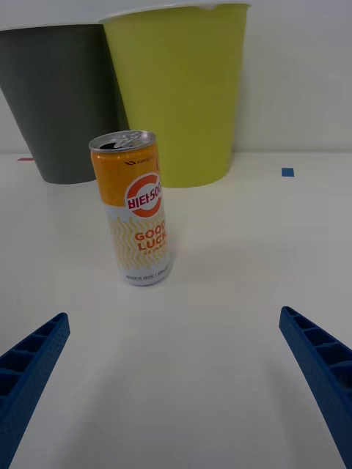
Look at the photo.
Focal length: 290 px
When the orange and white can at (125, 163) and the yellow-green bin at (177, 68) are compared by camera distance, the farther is the yellow-green bin.
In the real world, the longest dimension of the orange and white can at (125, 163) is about 13.5 centimeters.
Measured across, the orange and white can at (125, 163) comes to 4.6 centimeters.
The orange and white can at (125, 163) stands 13.2 centimeters high.
